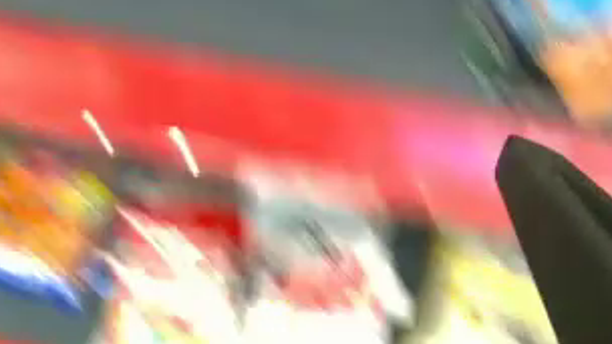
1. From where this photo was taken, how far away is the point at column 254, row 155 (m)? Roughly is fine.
0.27 metres
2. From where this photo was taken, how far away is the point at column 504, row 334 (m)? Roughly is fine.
0.67 metres
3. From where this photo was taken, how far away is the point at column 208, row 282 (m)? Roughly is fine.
0.62 metres
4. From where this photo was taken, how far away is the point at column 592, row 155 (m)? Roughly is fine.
0.28 metres
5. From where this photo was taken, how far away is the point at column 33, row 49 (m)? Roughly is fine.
0.25 metres
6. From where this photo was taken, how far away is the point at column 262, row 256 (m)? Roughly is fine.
0.64 metres
